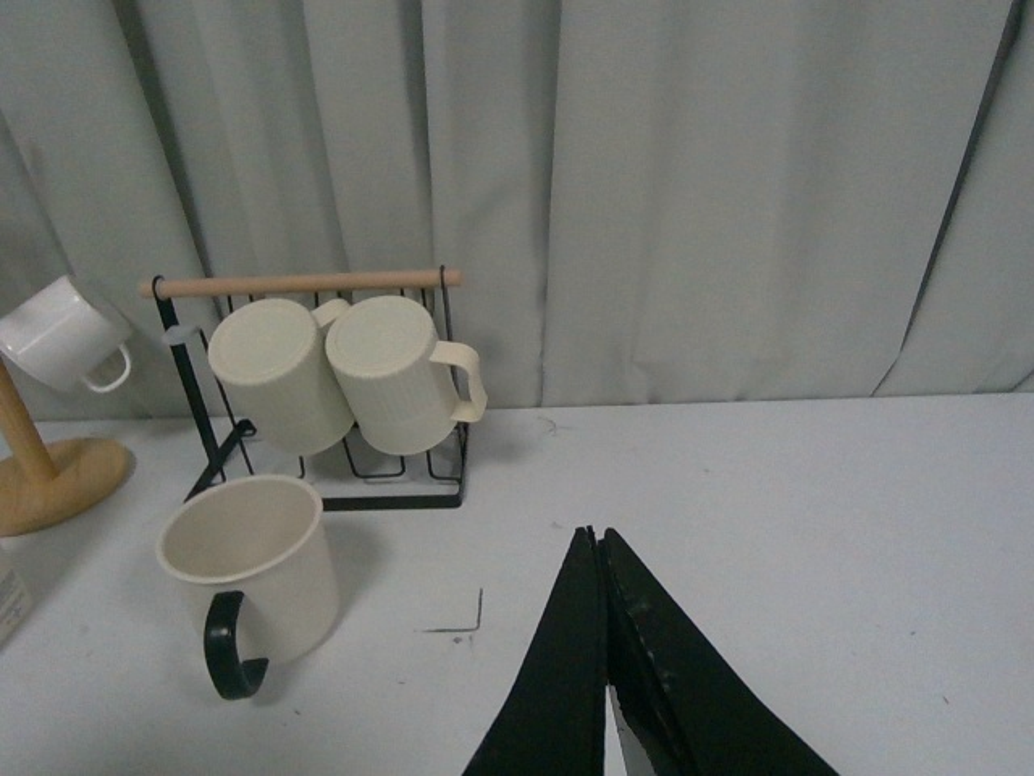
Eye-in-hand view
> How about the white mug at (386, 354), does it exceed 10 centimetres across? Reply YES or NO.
NO
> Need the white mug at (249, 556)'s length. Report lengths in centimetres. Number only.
11.7
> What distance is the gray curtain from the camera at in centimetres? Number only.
51.8
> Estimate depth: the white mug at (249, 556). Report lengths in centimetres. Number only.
44.0
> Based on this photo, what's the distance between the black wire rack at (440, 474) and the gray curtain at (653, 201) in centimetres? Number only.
28.7
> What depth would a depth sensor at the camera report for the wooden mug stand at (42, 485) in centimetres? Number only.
54.3
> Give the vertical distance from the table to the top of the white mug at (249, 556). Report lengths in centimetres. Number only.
8.6
